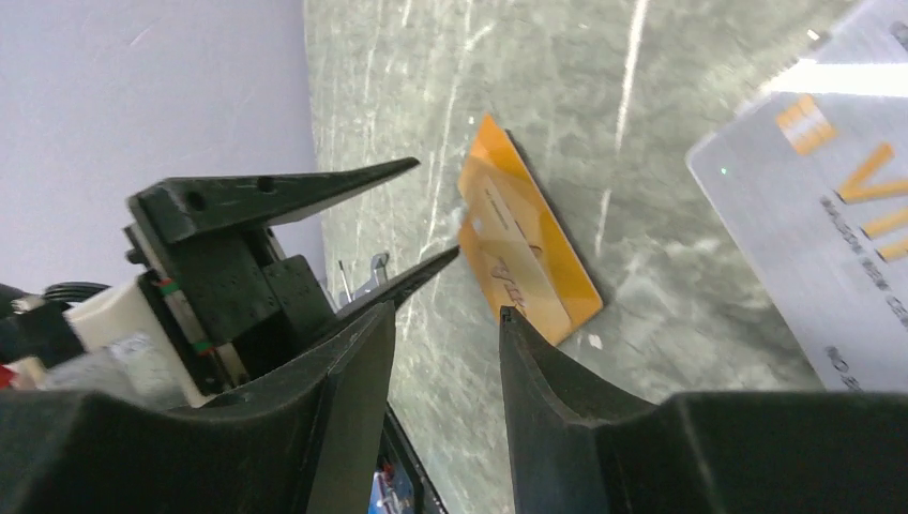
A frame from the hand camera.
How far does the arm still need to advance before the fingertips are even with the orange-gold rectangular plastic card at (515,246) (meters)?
roughly 0.062 m

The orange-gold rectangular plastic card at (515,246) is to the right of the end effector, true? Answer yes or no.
yes

